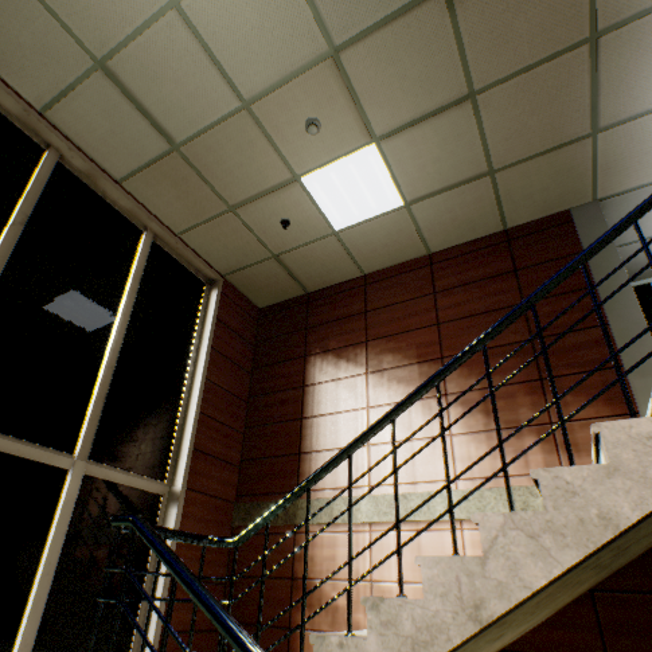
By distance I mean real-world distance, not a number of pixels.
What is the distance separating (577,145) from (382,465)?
4.10 m

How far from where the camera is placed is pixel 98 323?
4770 mm

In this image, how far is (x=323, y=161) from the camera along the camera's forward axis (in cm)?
509

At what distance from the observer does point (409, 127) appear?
4.76m

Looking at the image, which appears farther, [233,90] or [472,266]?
[472,266]

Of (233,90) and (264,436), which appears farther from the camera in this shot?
(264,436)

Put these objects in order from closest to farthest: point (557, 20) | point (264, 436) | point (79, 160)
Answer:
point (557, 20) → point (79, 160) → point (264, 436)

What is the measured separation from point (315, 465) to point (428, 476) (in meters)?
1.47

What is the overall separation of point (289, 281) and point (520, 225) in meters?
3.33

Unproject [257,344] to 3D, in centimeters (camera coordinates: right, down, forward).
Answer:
(-116, 33, 712)

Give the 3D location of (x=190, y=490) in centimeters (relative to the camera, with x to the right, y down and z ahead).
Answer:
(-169, 204, 509)

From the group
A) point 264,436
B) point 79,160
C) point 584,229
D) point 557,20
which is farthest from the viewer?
point 264,436

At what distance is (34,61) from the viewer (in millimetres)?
4192

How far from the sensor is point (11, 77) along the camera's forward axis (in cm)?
431

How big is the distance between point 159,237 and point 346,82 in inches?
124

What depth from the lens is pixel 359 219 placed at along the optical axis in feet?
19.1

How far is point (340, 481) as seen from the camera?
5190 millimetres

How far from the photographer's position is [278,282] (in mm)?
6932

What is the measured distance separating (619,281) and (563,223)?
1077mm

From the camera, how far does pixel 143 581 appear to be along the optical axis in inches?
173

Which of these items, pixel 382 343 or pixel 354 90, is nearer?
pixel 354 90

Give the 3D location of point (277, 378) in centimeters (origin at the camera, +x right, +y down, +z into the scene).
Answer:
(-76, 82, 654)

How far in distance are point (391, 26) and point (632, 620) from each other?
5.33m
